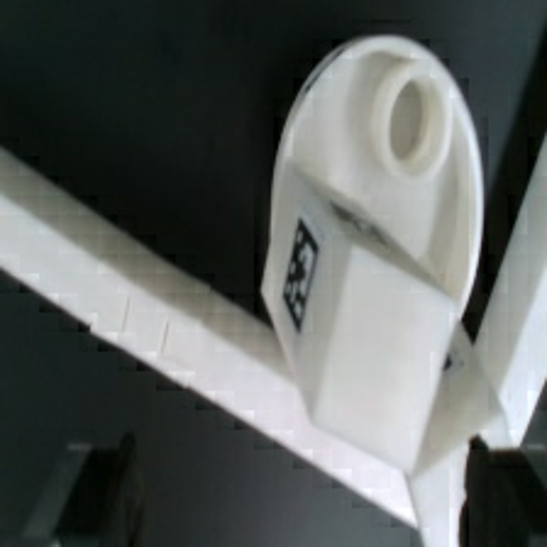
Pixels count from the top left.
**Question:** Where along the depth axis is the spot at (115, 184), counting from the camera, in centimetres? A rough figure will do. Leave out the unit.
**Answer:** 21

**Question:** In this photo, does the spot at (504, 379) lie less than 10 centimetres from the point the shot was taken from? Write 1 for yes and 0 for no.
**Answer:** 0

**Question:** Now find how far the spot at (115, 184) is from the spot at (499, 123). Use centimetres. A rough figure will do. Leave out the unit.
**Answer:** 21

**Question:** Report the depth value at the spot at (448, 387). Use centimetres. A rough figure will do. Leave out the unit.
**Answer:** 15

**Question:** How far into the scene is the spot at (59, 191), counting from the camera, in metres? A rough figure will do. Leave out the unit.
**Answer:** 0.21

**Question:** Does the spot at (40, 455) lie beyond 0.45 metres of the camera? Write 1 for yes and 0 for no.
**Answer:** 0

